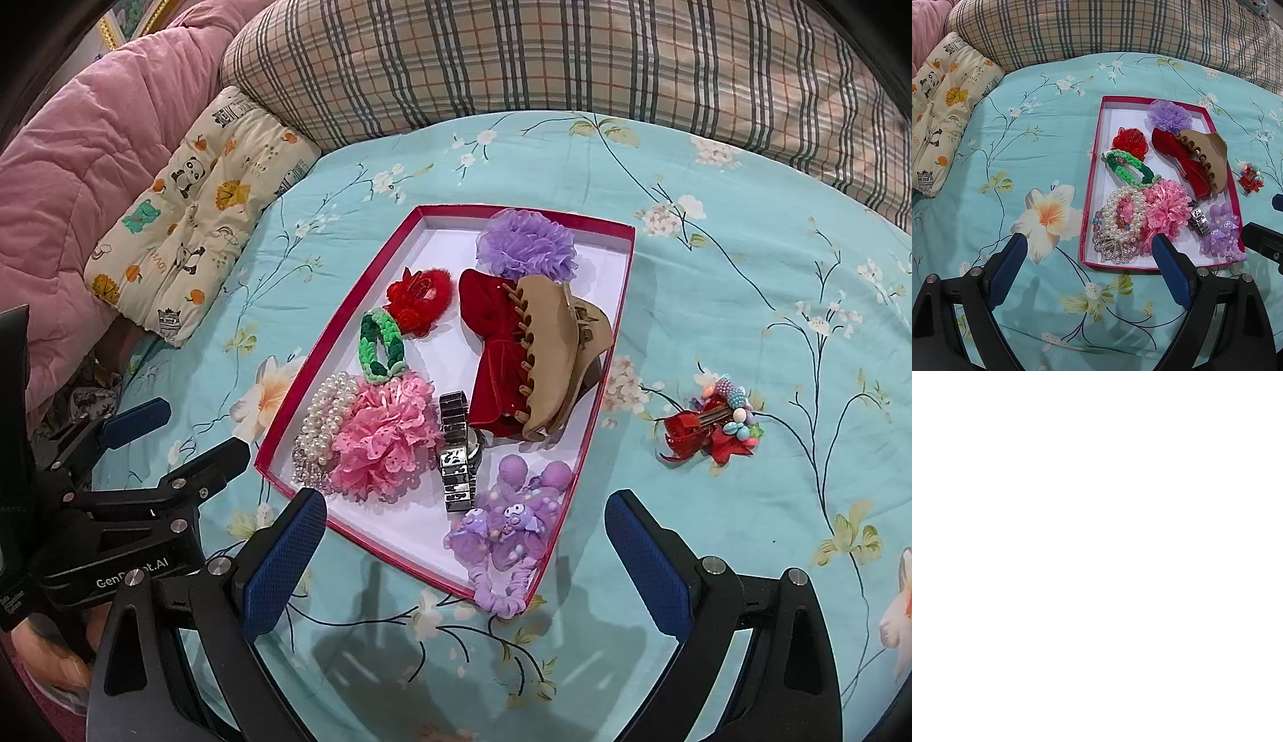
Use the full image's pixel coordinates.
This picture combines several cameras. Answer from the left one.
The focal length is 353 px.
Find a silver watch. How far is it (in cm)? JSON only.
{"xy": [459, 451], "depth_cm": 20.3}
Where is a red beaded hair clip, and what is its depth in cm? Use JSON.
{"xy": [713, 420], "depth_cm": 18.0}
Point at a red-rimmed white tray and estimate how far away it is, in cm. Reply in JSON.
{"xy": [337, 338], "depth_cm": 27.9}
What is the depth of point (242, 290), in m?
0.402
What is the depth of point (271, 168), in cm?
43.9
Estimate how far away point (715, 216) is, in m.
0.237
